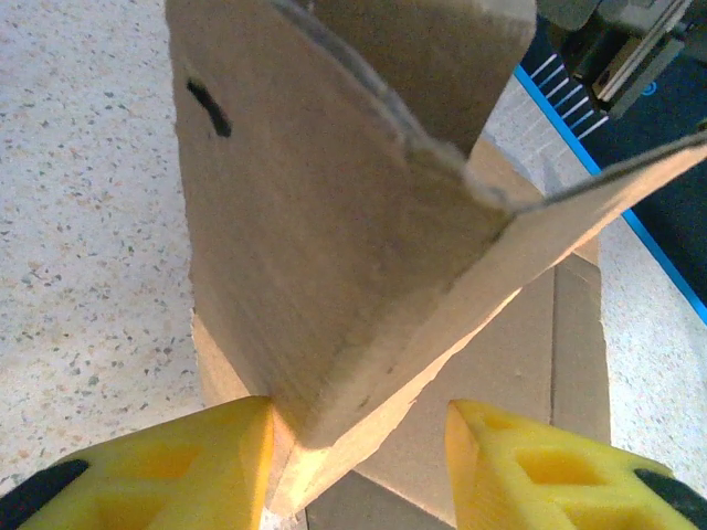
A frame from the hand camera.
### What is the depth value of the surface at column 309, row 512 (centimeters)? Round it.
18 cm.

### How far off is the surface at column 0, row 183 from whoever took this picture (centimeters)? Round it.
18 cm.

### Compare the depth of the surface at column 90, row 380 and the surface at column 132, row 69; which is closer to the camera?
The surface at column 90, row 380.

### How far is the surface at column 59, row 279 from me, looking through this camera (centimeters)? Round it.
17 cm.

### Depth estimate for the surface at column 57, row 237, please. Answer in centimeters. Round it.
18 cm.

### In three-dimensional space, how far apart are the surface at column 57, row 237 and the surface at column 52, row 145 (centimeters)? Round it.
5 cm.

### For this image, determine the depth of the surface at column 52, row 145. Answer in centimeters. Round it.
20 cm.

